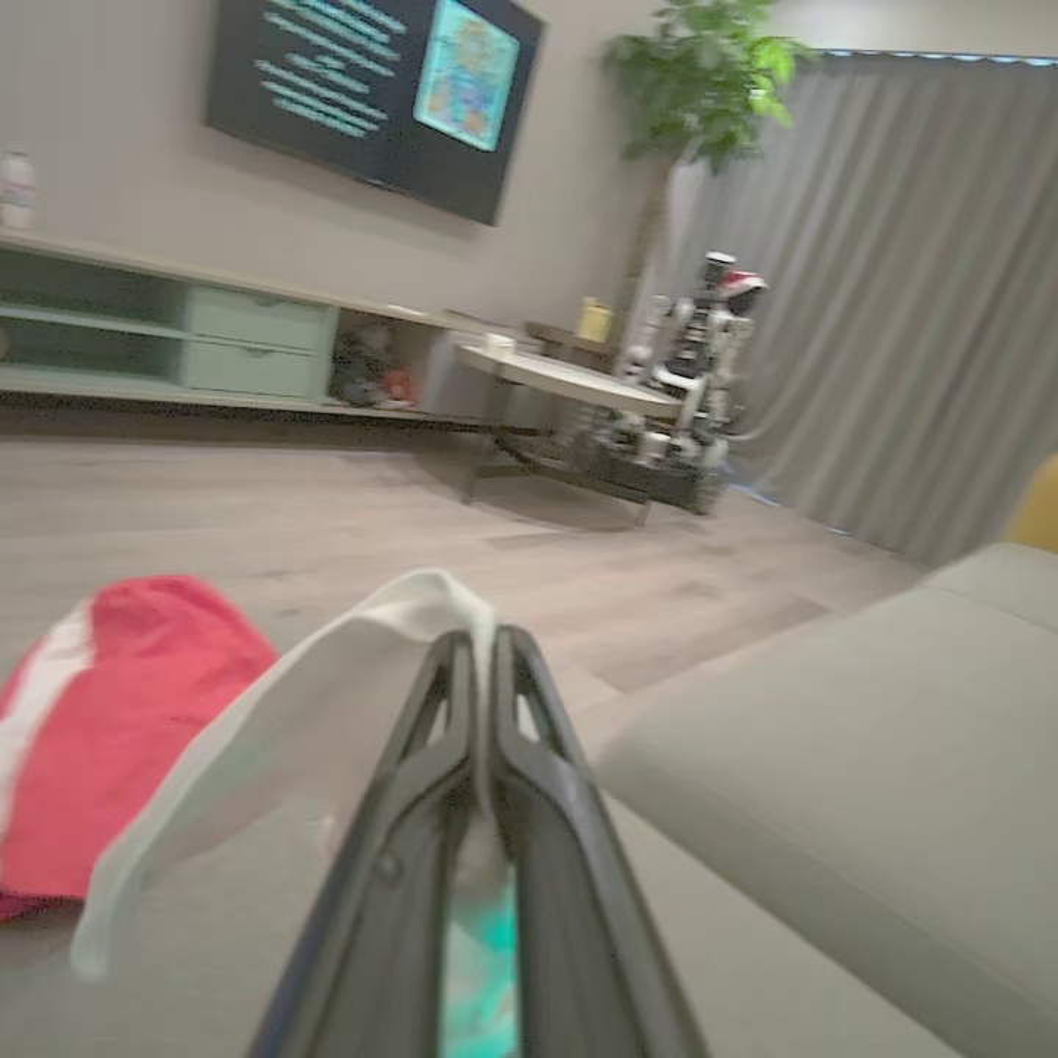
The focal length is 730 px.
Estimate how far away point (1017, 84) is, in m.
2.930
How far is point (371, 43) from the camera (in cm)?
226.6
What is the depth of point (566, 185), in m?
3.162
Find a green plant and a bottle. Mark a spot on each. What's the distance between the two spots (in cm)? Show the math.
Green plant: pixel (701, 75), depth ≈ 294.3 cm
Bottle: pixel (16, 171), depth ≈ 174.7 cm
Gap in the image plane ≈ 233.9 cm
Depth gap = 294.3 − 174.7 = 119.6 cm
Straight-line distance = √(gap in the image plane² + depth gap²) = √(233.9² + 119.6²) = 262.7 cm
